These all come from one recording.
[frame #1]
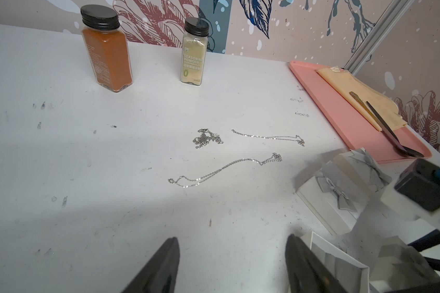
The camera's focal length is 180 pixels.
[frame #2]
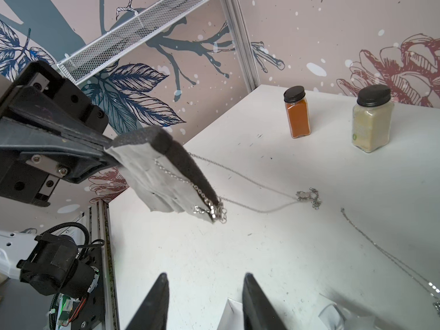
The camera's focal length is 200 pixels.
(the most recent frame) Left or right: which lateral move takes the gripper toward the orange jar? Right.
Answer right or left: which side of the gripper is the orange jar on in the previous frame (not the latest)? Left.
